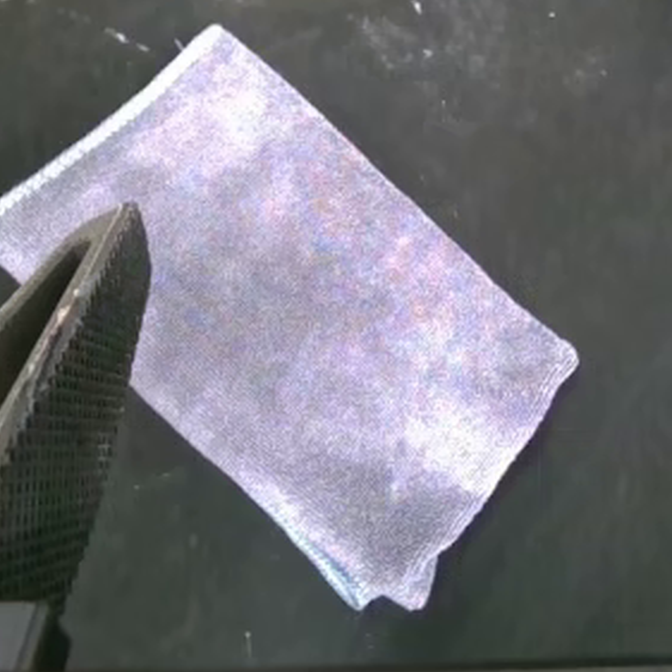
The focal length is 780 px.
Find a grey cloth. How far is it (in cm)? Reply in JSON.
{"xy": [350, 369], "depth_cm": 25.1}
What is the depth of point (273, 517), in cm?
23.9
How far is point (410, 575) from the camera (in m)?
0.24
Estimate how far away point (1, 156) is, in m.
0.26
